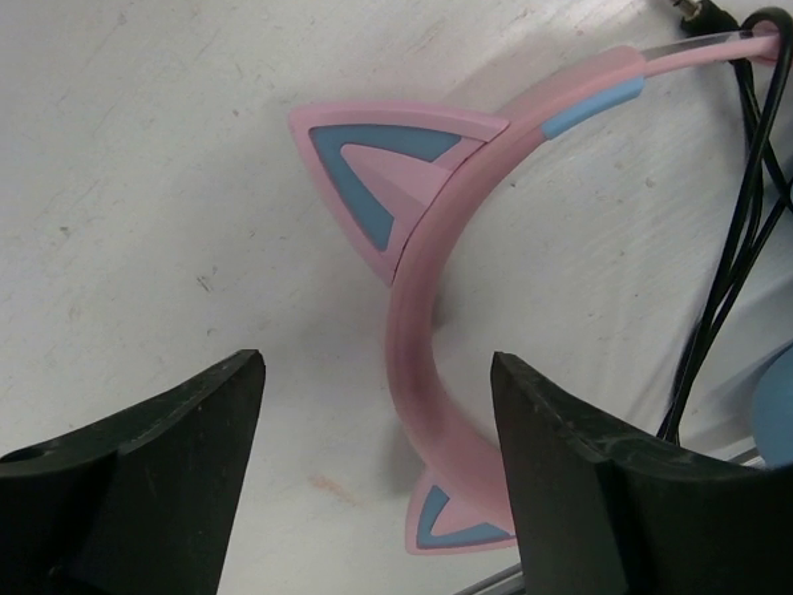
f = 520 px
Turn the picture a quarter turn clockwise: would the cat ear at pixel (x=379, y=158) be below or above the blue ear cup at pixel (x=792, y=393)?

above

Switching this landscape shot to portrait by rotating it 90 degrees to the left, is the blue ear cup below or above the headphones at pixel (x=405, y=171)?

above

